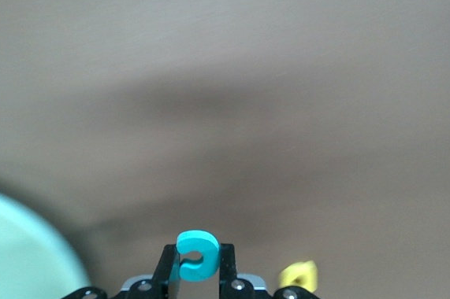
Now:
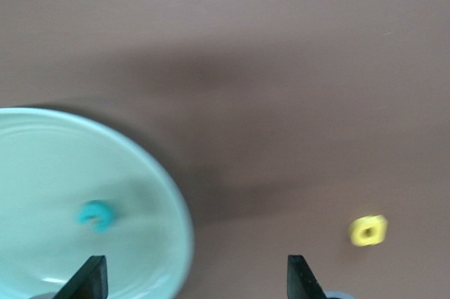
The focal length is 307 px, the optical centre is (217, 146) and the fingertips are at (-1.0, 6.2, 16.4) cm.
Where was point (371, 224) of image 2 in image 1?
[301, 272]
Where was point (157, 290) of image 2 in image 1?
out of view
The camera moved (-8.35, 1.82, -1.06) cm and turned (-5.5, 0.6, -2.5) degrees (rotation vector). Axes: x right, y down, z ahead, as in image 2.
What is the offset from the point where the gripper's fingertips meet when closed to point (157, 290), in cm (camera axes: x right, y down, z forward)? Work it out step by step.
In image 1: out of view, so can't triangulate
Estimated depth ≈ 24.0 cm
Right of the camera ≈ -4.8 cm
Down from the camera ≈ 11.4 cm
Offset = (right, down, depth) - fingertips = (-4.8, 11.4, 24.0) - (-1.0, 6.2, 16.4) = (-3.8, 5.2, 7.6) cm
Is that point where the fingertips would close? no
